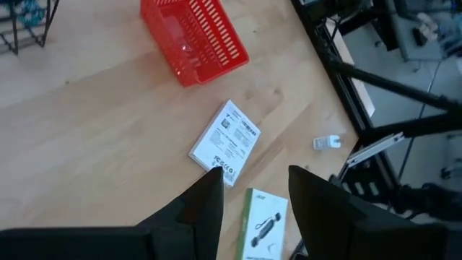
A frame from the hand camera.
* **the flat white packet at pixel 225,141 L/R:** left
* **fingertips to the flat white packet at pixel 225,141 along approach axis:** 243 mm
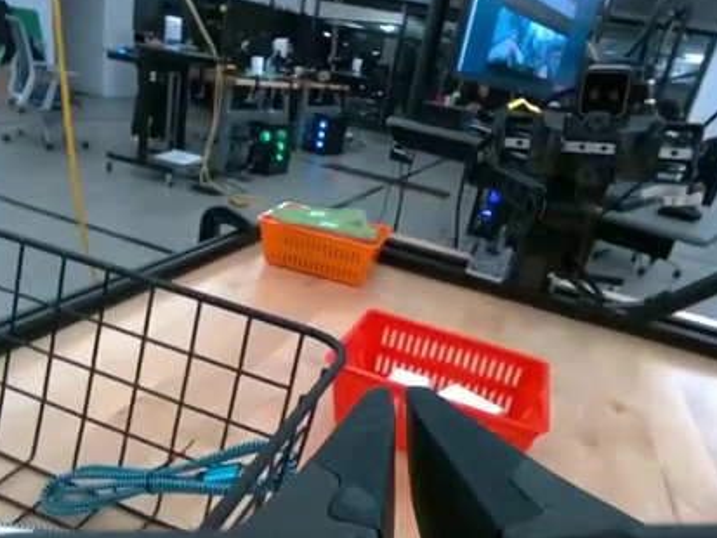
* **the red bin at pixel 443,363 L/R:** right
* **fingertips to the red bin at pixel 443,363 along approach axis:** 324 mm
